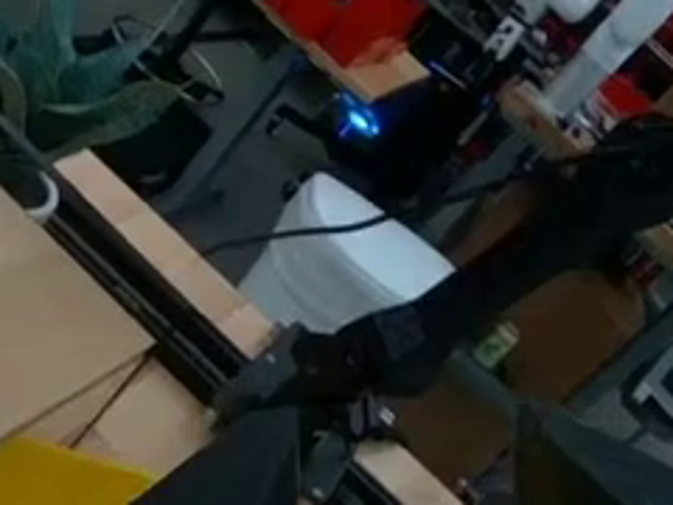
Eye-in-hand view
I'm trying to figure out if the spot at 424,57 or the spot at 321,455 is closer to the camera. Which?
spot at 321,455
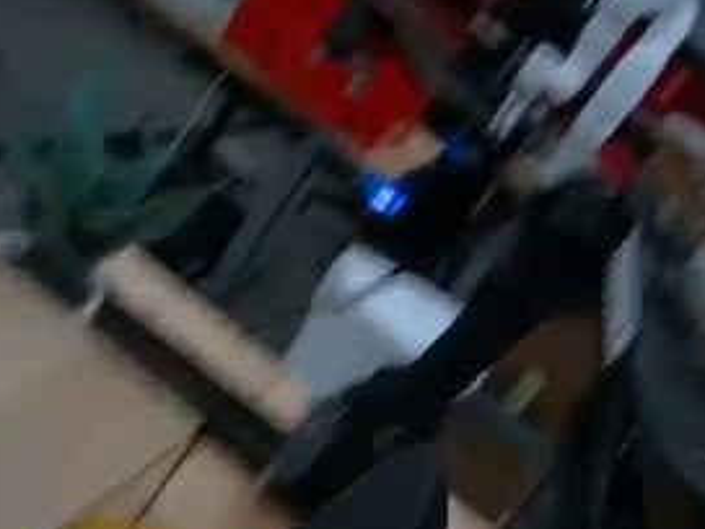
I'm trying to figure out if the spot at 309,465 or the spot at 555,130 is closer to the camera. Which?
spot at 309,465
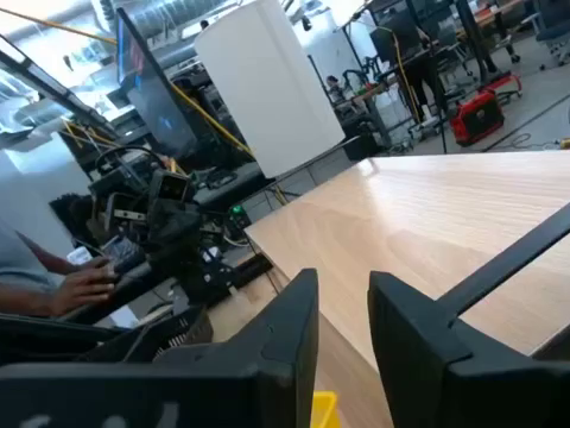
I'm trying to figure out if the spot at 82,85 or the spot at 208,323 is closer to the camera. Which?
spot at 208,323
